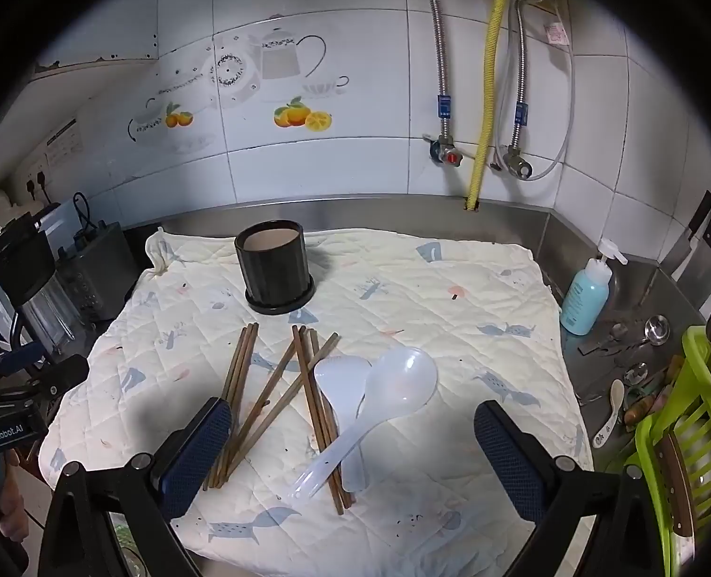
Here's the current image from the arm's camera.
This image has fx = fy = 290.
Seen from the camera, of the surface at (178,148) and the surface at (302,329) the further one is the surface at (178,148).
From the look of it, the surface at (146,321) is 42.0 centimeters from the camera.
The surface at (346,162) sits 48.2 centimeters from the camera.
The camera is separated from the surface at (136,335) by 39.0 centimeters.
Looking through the camera, the surface at (498,440) is about 8.2 centimeters away.
